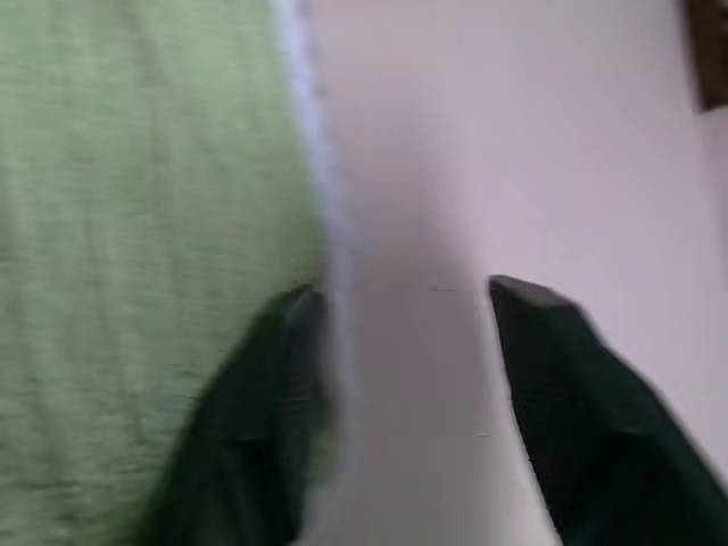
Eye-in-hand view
- Depth reading at the spot at 50,527? [cm]
- approximately 6.8cm
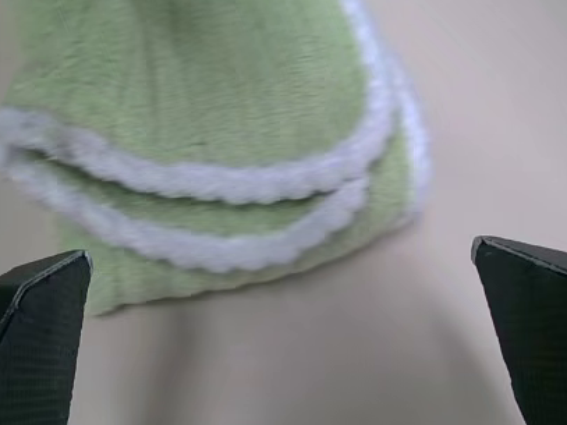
- Depth reading at the spot at 329,102? [cm]
- approximately 17.8cm
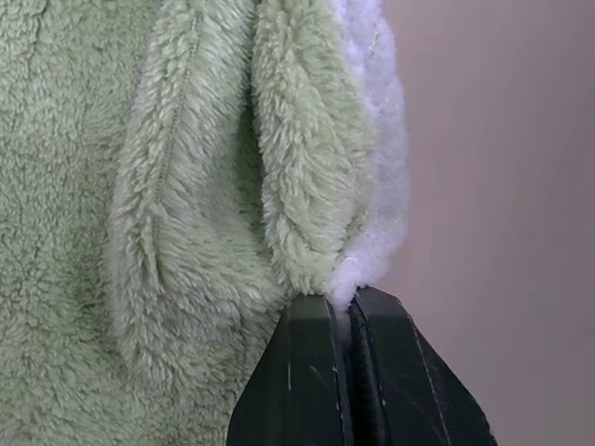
- Depth reading at the spot at 67,58? [cm]
- approximately 10.0cm
